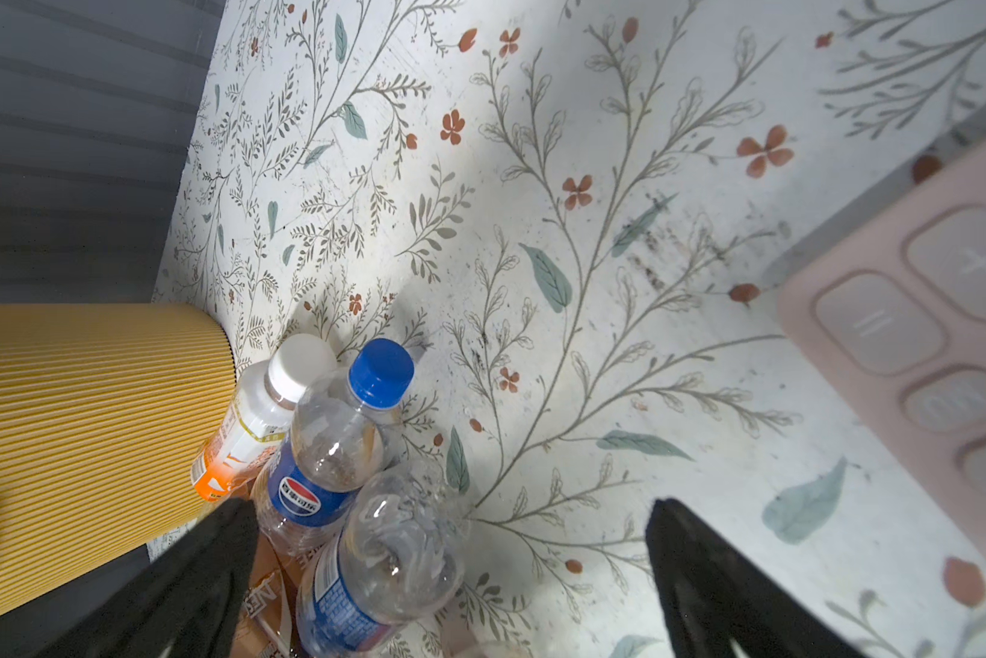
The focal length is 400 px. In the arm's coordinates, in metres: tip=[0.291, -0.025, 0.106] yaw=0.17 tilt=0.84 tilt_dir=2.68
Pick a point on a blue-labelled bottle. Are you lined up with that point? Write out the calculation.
Blue-labelled bottle: at (347, 425)
Spot straight below the gripper: (604, 417)
Error right in the picture ~ -0.121 m
Error up in the picture ~ -0.018 m
Picture right, in the arm's axes = (cos(yaw), sin(yaw)) = (cos(0.17), sin(0.17)) = (0.986, 0.169)
Picture up, in the arm's axes = (-sin(yaw), cos(yaw)) = (-0.169, 0.986)
Move = error right * picture right + error up * picture up = -0.121 * (0.986, 0.169) + (-0.018) * (-0.169, 0.986) = (-0.116, -0.038) m
Goal = tip + move = (0.291, -0.025) + (-0.116, -0.038) = (0.175, -0.063) m
Length of the move = sqrt((-0.116)**2 + (-0.038)**2) = 0.122 m
Lined up (within 0.02 m)? 0.122 >= 0.02, so no
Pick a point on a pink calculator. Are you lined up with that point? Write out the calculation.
Pink calculator: at (917, 311)
Spot straight below the gripper: (604, 417)
Error right in the picture ~ 0.083 m
Error up in the picture ~ 0.046 m
Picture right, in the arm's axes = (cos(yaw), sin(yaw)) = (cos(0.17), sin(0.17)) = (0.986, 0.169)
Picture up, in the arm's axes = (-sin(yaw), cos(yaw)) = (-0.169, 0.986)
Move = error right * picture right + error up * picture up = 0.083 * (0.986, 0.169) + 0.046 * (-0.169, 0.986) = (0.074, 0.059) m
Goal = tip + move = (0.291, -0.025) + (0.074, 0.059) = (0.365, 0.034) m
Length of the move = sqrt(0.074**2 + 0.059**2) = 0.095 m
Lined up (within 0.02 m)? 0.095 >= 0.02, so no
